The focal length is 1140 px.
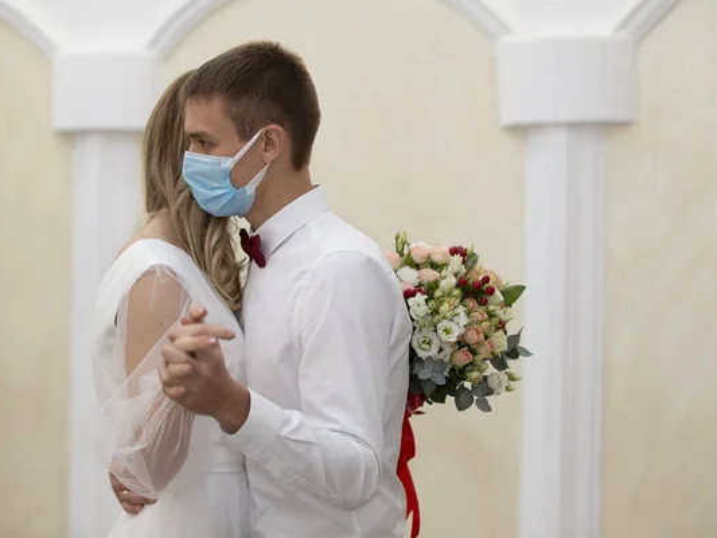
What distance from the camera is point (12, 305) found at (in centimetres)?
456

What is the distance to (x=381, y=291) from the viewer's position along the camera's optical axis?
2.17m

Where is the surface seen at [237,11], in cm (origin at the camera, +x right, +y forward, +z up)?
(-46, 433, 98)

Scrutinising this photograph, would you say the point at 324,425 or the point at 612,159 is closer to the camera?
the point at 324,425

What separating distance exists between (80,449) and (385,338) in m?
2.63

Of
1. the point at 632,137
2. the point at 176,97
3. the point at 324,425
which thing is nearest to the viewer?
the point at 324,425

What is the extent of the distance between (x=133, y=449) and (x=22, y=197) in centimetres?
258

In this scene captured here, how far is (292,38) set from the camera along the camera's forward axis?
4282mm

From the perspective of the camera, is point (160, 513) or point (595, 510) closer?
point (160, 513)

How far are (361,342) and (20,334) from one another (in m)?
2.82

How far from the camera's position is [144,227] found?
2.51 meters

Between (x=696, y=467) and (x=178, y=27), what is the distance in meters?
2.51

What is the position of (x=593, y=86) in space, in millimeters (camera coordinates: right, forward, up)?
(822, 3996, 637)

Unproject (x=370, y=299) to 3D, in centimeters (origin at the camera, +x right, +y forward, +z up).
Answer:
(2, 214, -6)

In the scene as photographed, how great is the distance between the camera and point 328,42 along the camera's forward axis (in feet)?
14.0

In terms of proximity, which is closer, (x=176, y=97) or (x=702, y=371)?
(x=176, y=97)

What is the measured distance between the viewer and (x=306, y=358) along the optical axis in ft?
6.92

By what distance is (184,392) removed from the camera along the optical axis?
1.82 meters

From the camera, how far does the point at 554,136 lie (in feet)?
13.2

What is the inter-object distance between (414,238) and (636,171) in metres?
0.83

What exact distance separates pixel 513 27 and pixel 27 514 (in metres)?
2.68

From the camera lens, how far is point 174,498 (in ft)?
7.73

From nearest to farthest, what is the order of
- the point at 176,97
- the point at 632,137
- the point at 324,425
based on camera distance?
the point at 324,425 → the point at 176,97 → the point at 632,137
